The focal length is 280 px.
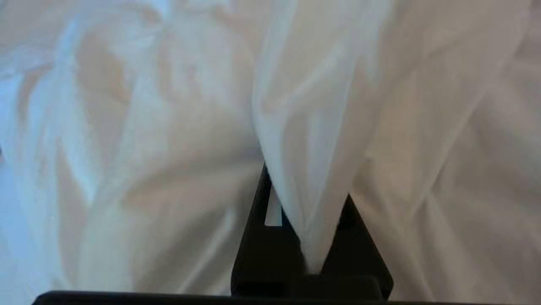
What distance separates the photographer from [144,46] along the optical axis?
23.6 centimetres

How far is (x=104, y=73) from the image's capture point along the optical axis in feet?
0.743

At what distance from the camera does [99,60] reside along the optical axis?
239 mm

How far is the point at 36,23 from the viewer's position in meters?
0.424

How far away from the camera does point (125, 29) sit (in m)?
0.255

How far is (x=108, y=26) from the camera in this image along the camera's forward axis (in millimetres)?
262

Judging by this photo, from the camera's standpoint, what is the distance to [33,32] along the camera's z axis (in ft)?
1.367
